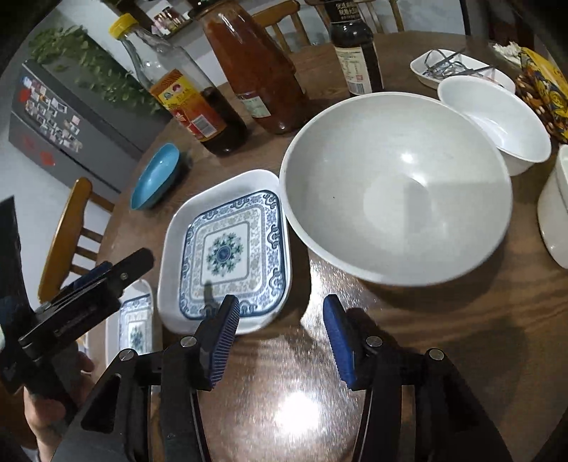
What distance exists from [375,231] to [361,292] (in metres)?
0.04

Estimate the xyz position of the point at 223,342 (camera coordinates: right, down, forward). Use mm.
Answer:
(-25, 42, 85)

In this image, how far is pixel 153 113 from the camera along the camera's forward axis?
1.00 metres

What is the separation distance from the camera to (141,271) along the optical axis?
15.2cm

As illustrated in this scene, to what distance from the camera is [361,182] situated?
0.16 m

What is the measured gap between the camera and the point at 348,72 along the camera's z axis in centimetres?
17.2

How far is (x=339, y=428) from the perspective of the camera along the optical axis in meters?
0.10

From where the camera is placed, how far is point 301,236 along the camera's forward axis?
10.8 cm

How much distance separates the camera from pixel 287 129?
0.23m

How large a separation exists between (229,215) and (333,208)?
0.12m

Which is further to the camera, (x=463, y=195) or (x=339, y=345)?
(x=463, y=195)

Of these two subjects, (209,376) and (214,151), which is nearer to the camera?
(209,376)

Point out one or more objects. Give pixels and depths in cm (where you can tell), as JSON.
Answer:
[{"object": "white cup", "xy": [554, 213]}, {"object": "large white bowl", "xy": [398, 188], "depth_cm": 15.0}, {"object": "yellow packet", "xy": [543, 82]}, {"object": "blue oval dish", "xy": [156, 176], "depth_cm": 35.3}, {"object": "smaller white bowl", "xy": [497, 121]}]

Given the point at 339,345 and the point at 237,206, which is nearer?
the point at 339,345

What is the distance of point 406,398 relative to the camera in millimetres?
96

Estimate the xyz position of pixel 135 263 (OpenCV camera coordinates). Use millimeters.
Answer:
(-117, 16, 147)

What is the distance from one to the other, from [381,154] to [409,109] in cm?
4.5

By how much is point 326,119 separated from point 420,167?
8.2 centimetres
